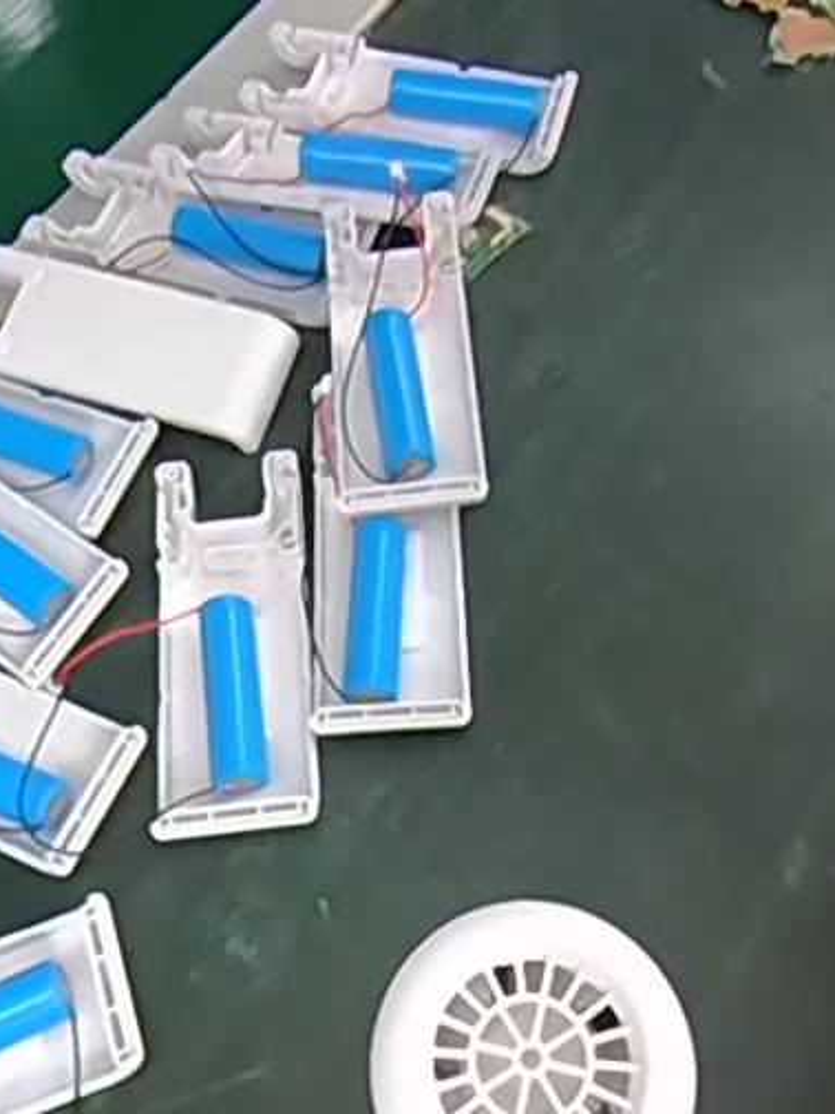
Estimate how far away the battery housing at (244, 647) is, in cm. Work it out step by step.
Edges: (266, 451), (266, 830)
True size ~ 9.7 cm
Size in the image = 830 - 451 = 379 px
Focal length ~ 1250 px
Distance = focal length * true size / size in the image = 1250 * 9.7 / 379 = 32.0 cm
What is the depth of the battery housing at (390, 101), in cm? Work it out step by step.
Edges: (243, 88), (559, 142)
True size ~ 10.7 cm
Size in the image = sqrt((559 - 243)**2 + (142 - 88)**2) = 321 px
Distance = focal length * true size / size in the image = 1250 * 10.7 / 321 = 41.7 cm
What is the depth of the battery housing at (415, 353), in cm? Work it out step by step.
Edges: (423, 196), (457, 506)
True size ~ 8.8 cm
Size in the image = sqrt((457 - 423)**2 + (506 - 196)**2) = 312 px
Distance = focal length * true size / size in the image = 1250 * 8.8 / 312 = 35.3 cm
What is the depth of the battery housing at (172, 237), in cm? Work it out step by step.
Edges: (26, 220), (326, 307)
True size ~ 9.7 cm
Size in the image = sqrt((326 - 26)**2 + (307 - 220)**2) = 312 px
Distance = focal length * true size / size in the image = 1250 * 9.7 / 312 = 38.9 cm
